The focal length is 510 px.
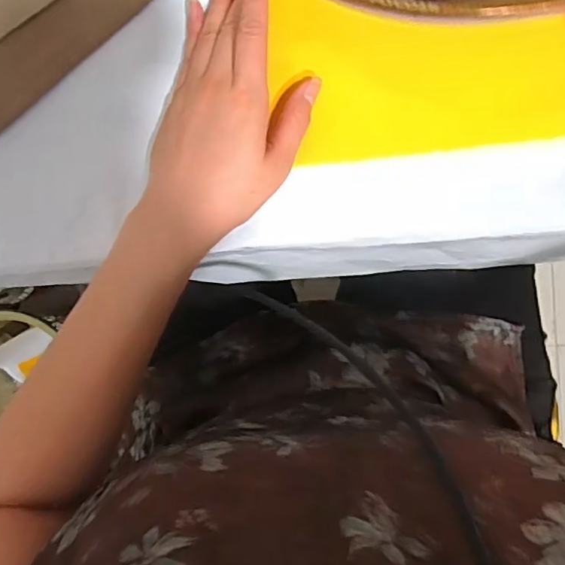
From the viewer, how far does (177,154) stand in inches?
11.39

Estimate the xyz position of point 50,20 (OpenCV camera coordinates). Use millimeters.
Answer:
(-159, -180, 313)

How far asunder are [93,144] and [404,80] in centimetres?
22.4

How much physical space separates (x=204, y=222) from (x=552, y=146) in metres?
0.235

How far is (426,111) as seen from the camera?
1.213 feet

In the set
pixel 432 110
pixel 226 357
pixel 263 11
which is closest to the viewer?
pixel 263 11

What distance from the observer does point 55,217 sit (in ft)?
1.102

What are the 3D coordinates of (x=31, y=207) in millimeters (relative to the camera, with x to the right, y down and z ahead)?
(-176, -53, 334)

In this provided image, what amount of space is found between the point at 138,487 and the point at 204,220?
0.462ft

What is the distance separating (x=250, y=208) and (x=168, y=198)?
4.9 centimetres

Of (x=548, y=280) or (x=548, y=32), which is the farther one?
(x=548, y=280)

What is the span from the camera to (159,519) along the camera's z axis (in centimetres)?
22.8

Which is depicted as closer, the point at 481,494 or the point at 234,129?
the point at 481,494

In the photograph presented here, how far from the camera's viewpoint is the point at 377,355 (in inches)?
17.26

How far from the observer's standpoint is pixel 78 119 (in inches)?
12.54

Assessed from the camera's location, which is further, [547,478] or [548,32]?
[548,32]

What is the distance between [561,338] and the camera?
3.609 feet

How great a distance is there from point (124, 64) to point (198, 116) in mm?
81

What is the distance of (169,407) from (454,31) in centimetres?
37.1

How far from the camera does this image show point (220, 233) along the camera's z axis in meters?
0.298

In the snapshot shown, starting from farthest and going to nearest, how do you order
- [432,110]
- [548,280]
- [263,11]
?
[548,280]
[432,110]
[263,11]

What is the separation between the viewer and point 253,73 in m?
0.280

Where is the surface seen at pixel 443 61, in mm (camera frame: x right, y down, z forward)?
(112, -157, 357)
